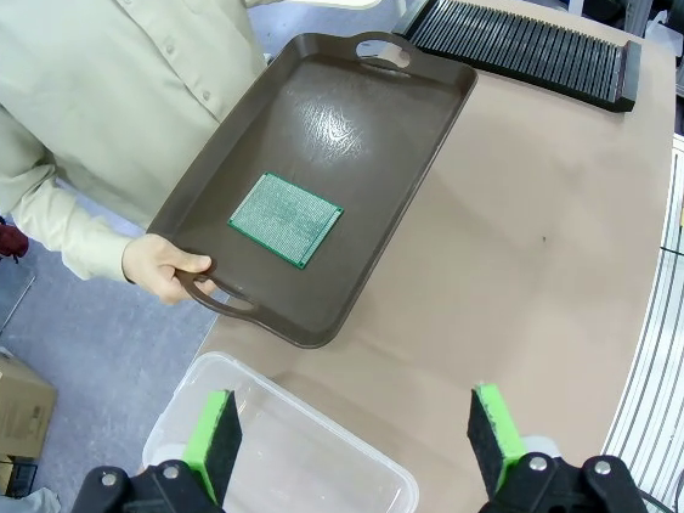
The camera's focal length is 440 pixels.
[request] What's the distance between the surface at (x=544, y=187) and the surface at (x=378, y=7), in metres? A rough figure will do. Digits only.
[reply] 1.94
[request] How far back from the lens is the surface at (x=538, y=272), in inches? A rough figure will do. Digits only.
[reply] 23
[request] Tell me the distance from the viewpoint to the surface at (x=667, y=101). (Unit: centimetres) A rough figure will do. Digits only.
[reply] 63
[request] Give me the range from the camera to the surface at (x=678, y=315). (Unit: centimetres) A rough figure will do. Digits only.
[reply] 62
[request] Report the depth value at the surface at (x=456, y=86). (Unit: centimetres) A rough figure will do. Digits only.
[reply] 52
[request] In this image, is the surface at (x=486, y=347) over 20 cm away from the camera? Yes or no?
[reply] Yes.
